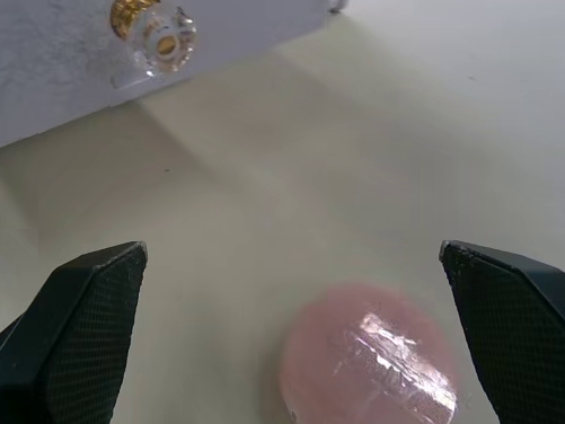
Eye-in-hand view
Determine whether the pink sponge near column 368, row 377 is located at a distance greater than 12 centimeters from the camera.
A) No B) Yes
B
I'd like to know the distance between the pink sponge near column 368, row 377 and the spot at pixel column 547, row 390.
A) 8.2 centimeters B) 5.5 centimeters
A
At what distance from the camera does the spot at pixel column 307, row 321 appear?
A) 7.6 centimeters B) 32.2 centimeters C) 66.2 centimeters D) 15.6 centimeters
D
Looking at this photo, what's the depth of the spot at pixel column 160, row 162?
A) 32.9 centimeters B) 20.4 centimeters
B
